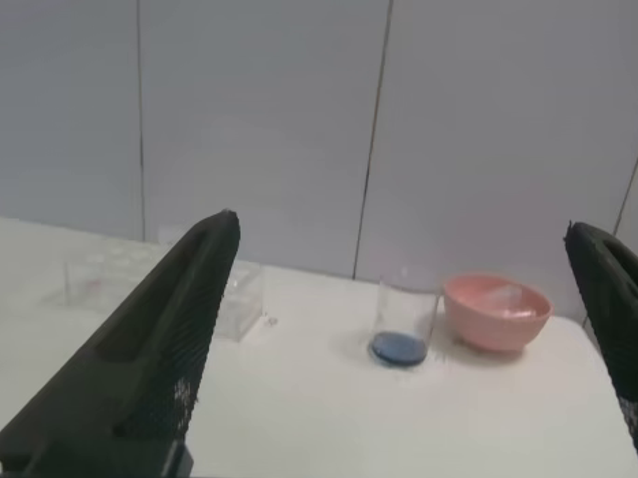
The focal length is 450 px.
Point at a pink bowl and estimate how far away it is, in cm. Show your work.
Position in the image: (495, 332)
Endpoints: (444, 297), (540, 329)
Span in the image = √((540 - 444)² + (329 - 297)²) = 101 px
Physical span ≈ 12.7 cm
Depth = focal length × physical span / span in the image = 450 × 12.7 / 101 = 56.6 cm
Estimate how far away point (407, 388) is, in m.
0.51
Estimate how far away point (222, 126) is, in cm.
74.0
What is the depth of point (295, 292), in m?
0.71
